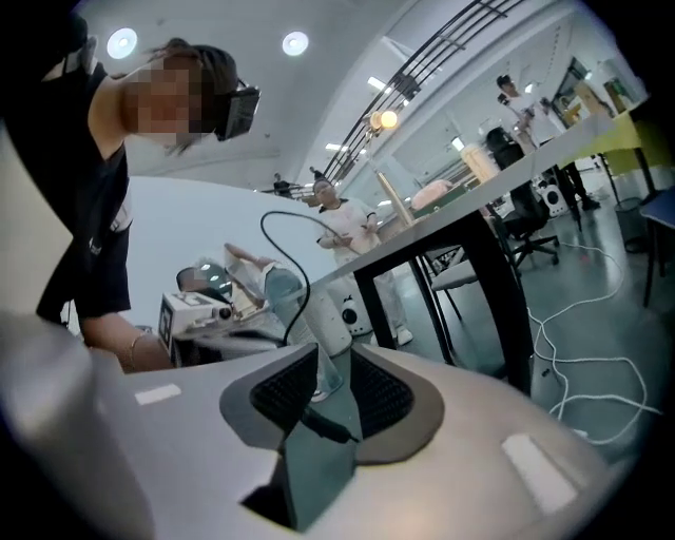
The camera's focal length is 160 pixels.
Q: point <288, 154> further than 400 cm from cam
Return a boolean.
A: True
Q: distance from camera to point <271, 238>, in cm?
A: 205.4 cm or so.
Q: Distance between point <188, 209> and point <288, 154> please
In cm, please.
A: Best guess: 476.1 cm.
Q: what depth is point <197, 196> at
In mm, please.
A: Depth: 1663 mm.
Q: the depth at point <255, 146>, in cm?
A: Point <255, 146> sits about 427.8 cm away.
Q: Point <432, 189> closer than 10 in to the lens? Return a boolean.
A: False
